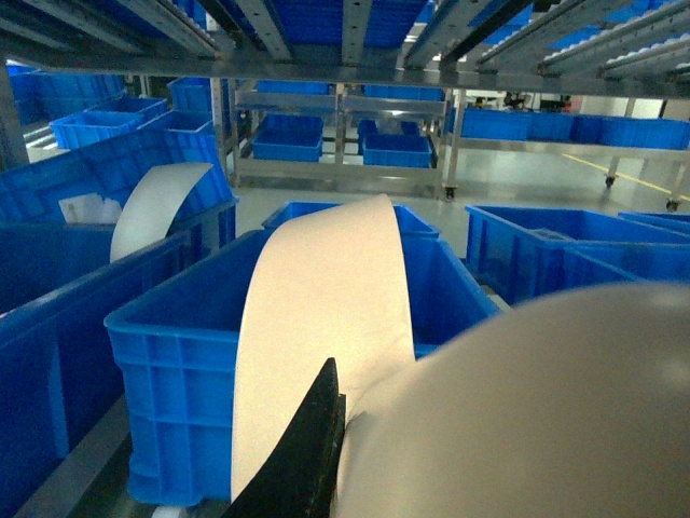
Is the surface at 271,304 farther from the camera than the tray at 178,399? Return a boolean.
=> false
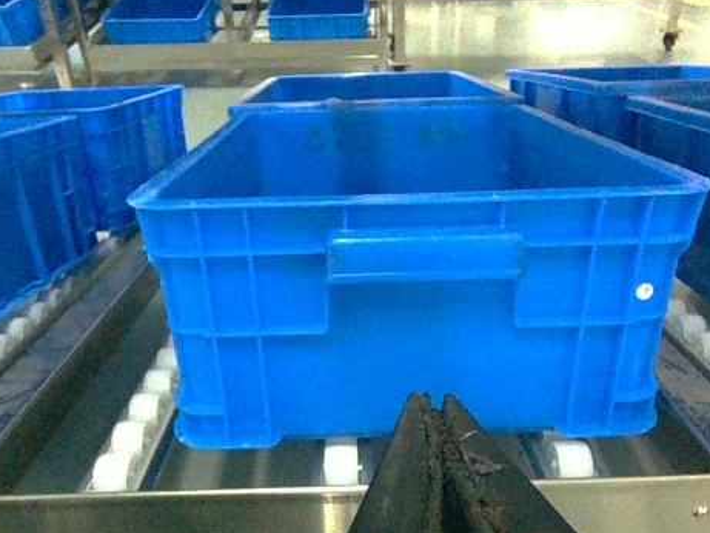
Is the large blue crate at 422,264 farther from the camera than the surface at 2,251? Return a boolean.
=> false
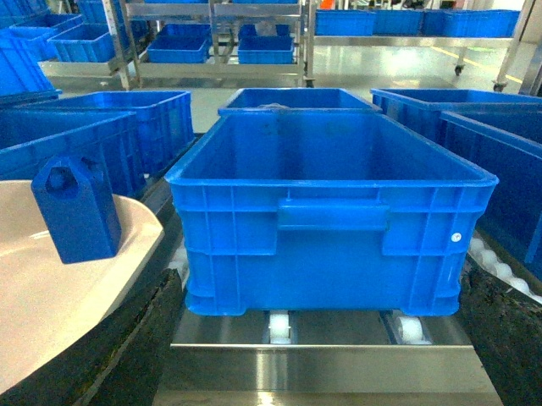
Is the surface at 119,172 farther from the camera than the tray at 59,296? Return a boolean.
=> true
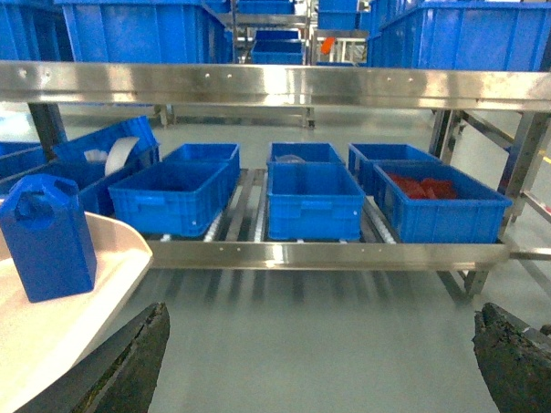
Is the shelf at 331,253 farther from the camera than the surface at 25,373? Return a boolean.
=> true
